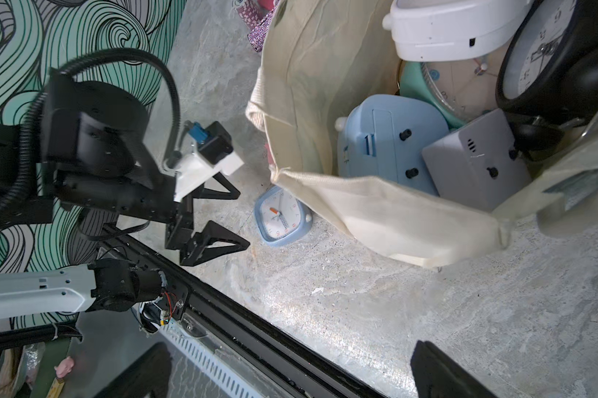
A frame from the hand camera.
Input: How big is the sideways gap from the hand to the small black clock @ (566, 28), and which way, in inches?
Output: 6.6 inches to the right
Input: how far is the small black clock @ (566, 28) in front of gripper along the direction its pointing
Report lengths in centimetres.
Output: 11.8 centimetres
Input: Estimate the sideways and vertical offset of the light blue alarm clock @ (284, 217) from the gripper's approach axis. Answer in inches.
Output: 0.3 inches to the left and 4.0 inches down
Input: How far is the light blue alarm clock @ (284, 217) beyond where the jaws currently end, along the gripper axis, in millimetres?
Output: 312 millimetres
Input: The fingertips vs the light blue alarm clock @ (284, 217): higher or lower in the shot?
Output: lower
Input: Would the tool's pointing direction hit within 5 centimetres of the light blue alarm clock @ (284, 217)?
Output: no
